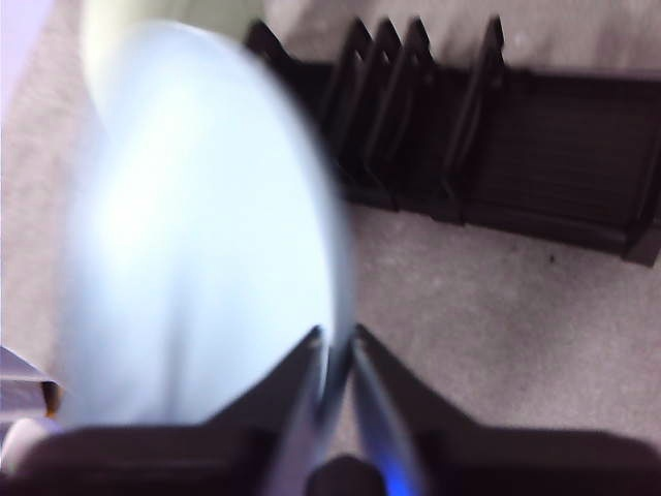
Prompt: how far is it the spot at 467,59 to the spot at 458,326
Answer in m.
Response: 0.210 m

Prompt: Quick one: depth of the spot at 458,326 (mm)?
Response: 323 mm

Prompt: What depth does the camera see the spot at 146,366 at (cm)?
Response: 20.3 cm

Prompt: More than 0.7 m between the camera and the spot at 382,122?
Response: no

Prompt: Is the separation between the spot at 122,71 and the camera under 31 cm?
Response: yes

